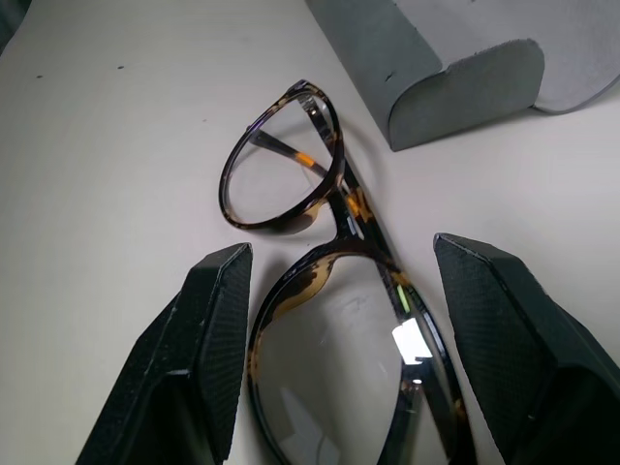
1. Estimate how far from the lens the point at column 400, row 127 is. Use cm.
13.1 cm
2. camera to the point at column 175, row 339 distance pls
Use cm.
6.3 cm
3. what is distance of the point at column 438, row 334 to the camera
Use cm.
9.7 cm
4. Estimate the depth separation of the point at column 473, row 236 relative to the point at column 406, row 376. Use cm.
2.1 cm
